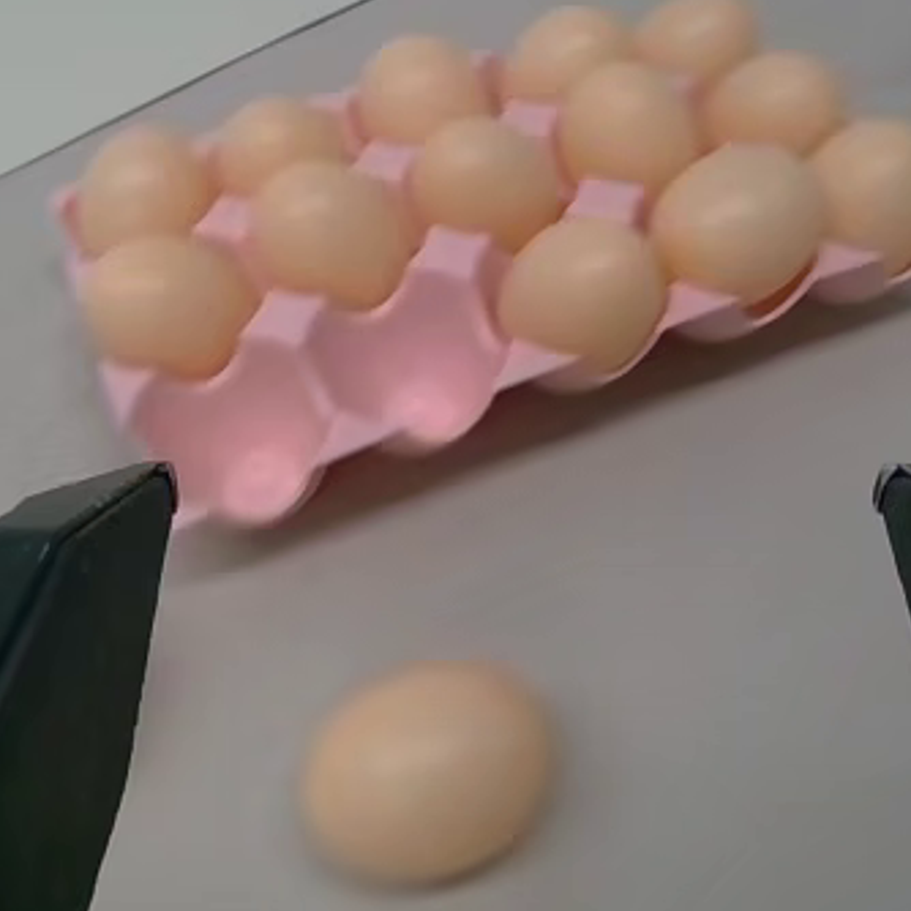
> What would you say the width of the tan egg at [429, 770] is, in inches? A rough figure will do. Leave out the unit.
2
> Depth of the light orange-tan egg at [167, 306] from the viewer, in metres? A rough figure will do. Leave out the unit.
0.26
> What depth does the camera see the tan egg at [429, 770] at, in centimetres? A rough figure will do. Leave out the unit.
19
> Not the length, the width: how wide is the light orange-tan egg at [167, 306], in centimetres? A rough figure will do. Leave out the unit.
4
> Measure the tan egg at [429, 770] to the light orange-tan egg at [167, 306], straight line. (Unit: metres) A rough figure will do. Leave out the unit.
0.13
